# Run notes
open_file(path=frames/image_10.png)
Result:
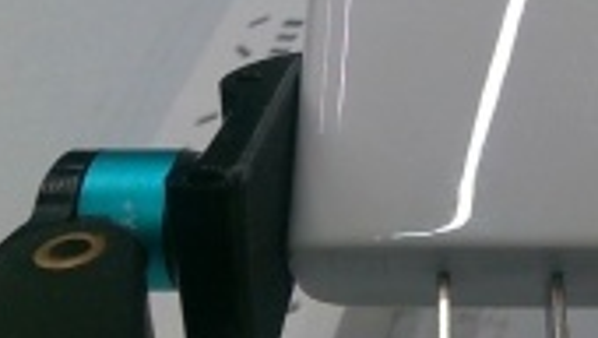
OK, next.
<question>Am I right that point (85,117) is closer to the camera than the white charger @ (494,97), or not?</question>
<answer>no</answer>
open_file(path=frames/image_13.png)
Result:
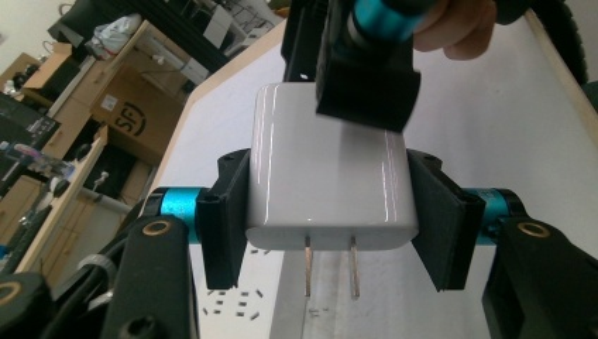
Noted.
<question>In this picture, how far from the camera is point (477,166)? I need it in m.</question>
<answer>0.180 m</answer>
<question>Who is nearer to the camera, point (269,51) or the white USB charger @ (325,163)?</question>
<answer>the white USB charger @ (325,163)</answer>
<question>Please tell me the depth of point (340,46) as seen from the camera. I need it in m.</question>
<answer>0.074 m</answer>
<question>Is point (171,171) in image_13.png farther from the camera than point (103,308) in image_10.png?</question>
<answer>yes</answer>
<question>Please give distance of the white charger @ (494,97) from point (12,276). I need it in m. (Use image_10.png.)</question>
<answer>0.054 m</answer>
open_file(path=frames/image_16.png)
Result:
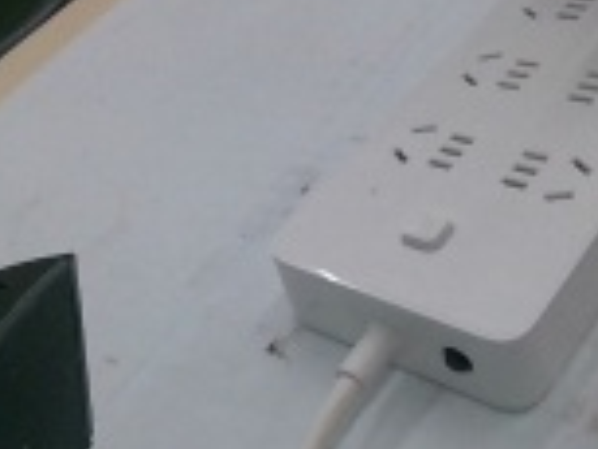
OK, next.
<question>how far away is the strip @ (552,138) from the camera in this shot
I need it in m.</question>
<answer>0.255 m</answer>
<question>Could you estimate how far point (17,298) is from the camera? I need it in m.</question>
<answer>0.089 m</answer>
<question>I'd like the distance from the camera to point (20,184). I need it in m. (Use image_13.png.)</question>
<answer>1.976 m</answer>
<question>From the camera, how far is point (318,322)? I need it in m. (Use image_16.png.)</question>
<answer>0.257 m</answer>
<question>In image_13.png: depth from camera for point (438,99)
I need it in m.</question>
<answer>0.223 m</answer>
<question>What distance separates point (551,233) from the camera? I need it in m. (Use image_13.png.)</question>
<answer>0.065 m</answer>
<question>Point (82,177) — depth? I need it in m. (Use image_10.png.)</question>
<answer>0.088 m</answer>
